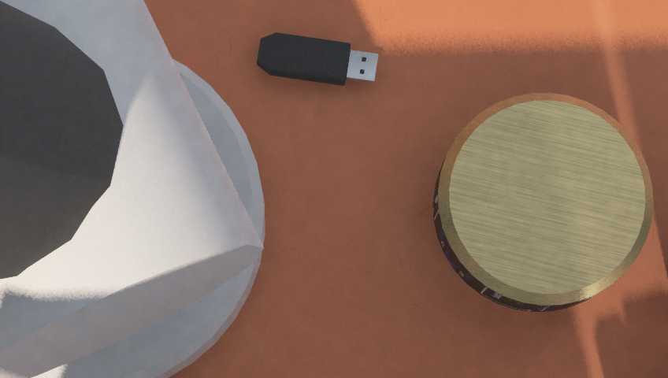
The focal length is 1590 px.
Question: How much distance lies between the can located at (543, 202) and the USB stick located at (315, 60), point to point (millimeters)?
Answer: About 112 millimetres

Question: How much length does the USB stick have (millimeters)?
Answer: About 49 millimetres

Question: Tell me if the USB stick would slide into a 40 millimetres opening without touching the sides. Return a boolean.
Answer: True

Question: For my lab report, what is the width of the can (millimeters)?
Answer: About 87 millimetres

